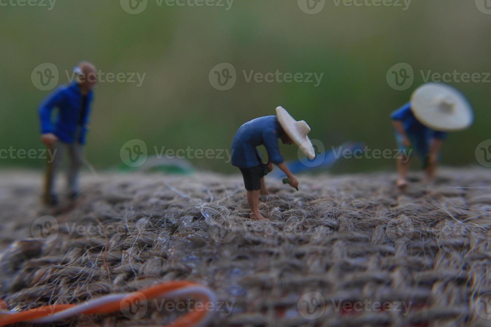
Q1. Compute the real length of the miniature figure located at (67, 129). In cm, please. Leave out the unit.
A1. 2.1

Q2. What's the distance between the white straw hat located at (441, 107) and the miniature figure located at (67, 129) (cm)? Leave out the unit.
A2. 5.2

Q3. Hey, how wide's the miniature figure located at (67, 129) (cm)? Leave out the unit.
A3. 0.7

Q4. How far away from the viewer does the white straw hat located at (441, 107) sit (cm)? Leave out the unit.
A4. 5.9

